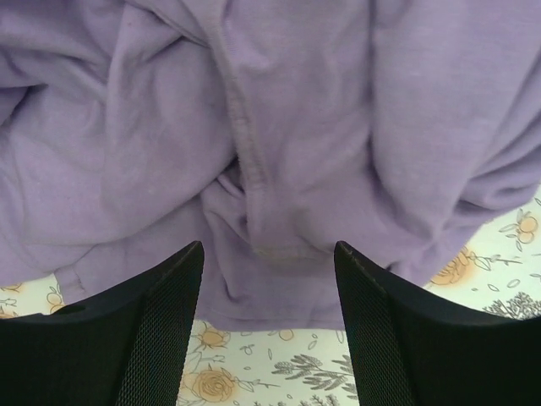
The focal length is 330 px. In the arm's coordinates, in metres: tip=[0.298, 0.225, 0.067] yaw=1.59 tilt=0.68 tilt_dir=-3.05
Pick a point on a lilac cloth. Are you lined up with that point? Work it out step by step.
Lilac cloth: at (279, 127)
Spot straight below the gripper: (270, 239)
Error right in the picture ≈ 0.005 m
Error up in the picture ≈ 0.054 m
Picture right, in the arm's axes = (cos(yaw), sin(yaw)) = (cos(1.59), sin(1.59)) = (-0.019, 1.000)
Picture up, in the arm's axes = (-sin(yaw), cos(yaw)) = (-1.000, -0.019)
Move = error right × picture right + error up × picture up = 0.005 × (-0.019, 1.000) + 0.054 × (-1.000, -0.019) = (-0.054, 0.004) m
New position = tip + move = (0.298, 0.225) + (-0.054, 0.004) = (0.244, 0.229) m
Distance to move = √((-0.054)² + 0.004²) = 0.054 m
Lined up (within 0.02 m)? 0.054 ≥ 0.02, so no
